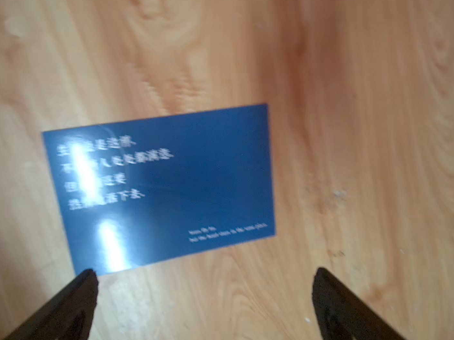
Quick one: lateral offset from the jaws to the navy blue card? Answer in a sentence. My estimate is 2.3 cm left.
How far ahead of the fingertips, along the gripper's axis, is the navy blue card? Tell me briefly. About 5.9 cm, forward only.
